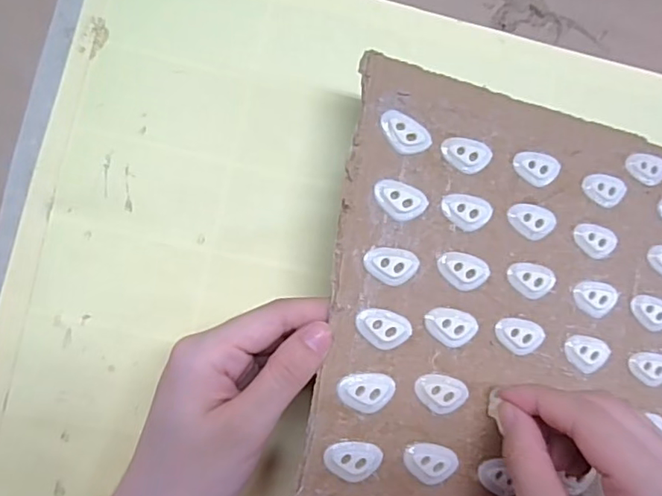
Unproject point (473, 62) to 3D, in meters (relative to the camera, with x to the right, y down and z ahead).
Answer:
(0.080, -0.104, 0.317)

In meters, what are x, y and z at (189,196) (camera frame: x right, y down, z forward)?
(-0.073, -0.027, 0.294)

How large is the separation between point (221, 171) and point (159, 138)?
3.6 cm

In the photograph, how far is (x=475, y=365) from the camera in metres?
0.27

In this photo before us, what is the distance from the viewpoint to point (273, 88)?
0.30 meters

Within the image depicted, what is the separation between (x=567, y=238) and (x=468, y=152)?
68mm

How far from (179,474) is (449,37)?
261mm

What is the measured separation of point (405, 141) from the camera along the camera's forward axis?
0.868 ft

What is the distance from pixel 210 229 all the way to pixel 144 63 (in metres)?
0.10

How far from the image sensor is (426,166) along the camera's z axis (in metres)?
0.27

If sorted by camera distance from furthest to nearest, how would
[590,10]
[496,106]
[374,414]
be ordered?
[590,10], [496,106], [374,414]

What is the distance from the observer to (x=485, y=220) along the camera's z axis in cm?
27.2

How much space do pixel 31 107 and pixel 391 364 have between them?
0.727ft

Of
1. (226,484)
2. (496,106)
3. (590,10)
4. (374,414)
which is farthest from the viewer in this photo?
(590,10)

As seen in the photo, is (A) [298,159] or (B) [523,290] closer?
(B) [523,290]

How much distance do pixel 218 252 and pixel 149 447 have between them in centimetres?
10.0

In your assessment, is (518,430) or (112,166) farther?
(112,166)

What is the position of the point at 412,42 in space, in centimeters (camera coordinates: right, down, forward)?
(4.5, -11.4, 31.4)

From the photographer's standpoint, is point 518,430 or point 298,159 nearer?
point 518,430

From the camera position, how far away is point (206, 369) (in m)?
0.23

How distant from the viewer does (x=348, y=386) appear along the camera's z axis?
24.9cm

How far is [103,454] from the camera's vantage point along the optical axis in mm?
276

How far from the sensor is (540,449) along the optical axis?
0.766ft
